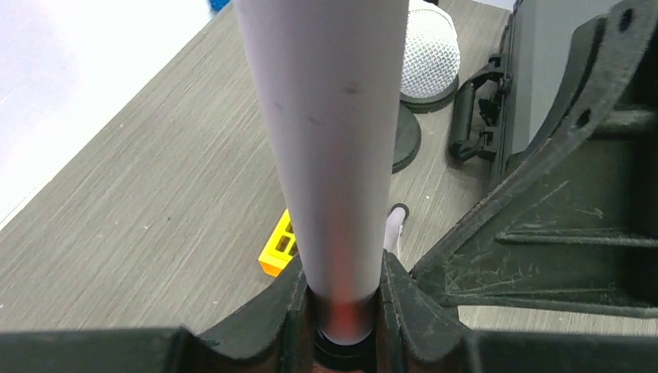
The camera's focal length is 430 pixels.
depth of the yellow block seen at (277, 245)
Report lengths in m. It's roughly 0.427 m from the lens.
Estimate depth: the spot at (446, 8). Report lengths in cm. About 67.2 cm from the camera.
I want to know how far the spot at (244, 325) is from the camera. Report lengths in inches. About 3.3 in.
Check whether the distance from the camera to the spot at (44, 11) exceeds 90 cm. No
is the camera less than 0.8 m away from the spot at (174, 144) Yes
